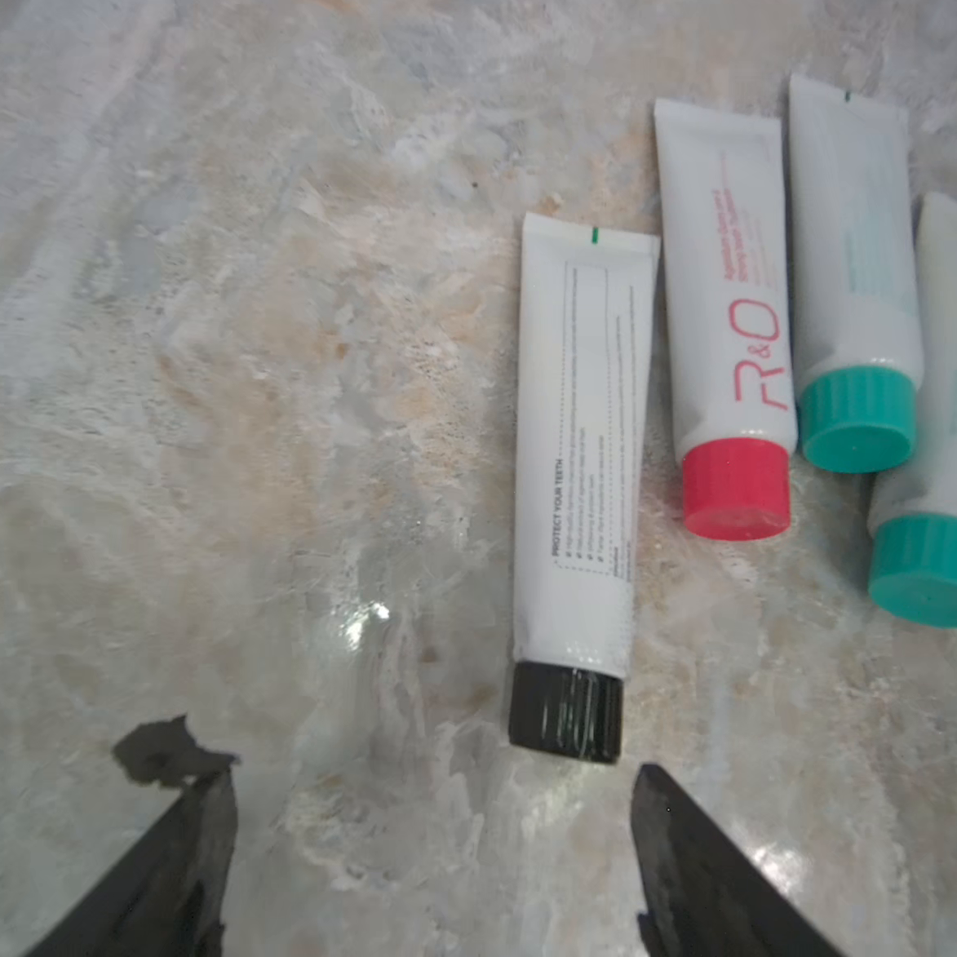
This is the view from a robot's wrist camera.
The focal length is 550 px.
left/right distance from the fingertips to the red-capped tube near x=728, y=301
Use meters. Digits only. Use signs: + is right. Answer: 0.088
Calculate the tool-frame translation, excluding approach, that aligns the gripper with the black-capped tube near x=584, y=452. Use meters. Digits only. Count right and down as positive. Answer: [0.041, -0.022]
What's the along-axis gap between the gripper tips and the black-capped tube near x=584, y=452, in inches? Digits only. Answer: 3.1
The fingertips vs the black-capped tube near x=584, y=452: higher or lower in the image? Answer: lower
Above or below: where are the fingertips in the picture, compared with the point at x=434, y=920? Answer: above
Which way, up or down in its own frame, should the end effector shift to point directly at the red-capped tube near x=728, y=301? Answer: up
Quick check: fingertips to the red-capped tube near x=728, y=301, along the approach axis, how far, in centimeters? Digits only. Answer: 10.9
